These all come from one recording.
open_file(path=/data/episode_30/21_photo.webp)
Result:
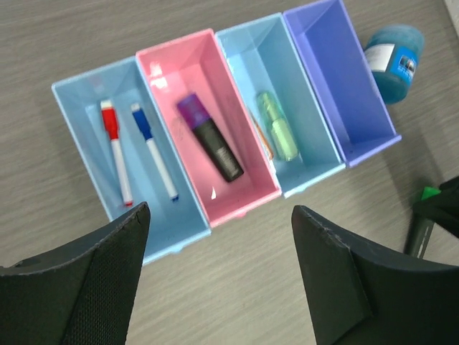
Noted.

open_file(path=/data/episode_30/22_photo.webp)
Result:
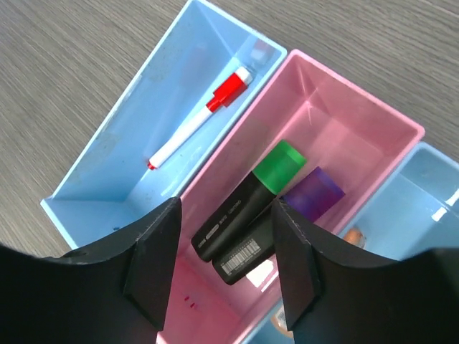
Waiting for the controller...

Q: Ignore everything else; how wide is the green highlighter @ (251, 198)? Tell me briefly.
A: Approximately 2.5 cm.
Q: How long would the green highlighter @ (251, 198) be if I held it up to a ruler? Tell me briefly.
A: Around 10.4 cm long.
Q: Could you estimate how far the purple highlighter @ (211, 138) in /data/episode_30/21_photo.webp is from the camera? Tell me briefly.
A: Roughly 31.0 cm.
